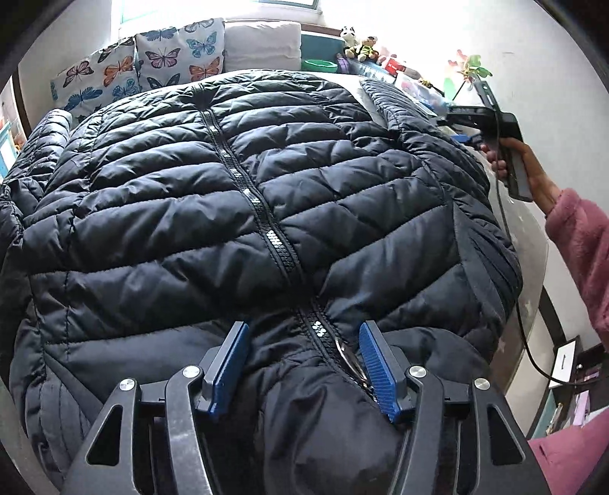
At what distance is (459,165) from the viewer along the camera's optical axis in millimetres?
238

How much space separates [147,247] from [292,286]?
0.099 m

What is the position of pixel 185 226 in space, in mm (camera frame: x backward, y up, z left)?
(-140, 23, 79)

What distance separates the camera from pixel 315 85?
1.083ft

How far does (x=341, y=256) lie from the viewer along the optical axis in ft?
0.518

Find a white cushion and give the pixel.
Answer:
[263, 44]

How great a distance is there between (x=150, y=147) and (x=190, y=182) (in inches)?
3.54

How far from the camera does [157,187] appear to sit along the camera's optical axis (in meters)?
0.151

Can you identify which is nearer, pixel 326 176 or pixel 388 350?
pixel 388 350

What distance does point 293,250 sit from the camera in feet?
0.503

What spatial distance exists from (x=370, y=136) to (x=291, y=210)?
18.5cm

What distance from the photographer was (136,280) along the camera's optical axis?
0.373 feet

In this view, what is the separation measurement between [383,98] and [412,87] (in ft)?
6.366

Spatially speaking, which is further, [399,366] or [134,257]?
[134,257]

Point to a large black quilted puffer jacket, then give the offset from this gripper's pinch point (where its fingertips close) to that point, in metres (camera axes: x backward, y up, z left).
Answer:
(236, 198), offset (-0.034, 0.081, 0.050)

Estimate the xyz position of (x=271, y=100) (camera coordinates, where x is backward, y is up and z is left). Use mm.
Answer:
(-271, 227, 46)

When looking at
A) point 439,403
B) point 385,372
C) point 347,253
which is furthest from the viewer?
point 347,253

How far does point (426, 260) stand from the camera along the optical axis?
156mm

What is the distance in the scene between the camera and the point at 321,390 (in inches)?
4.15
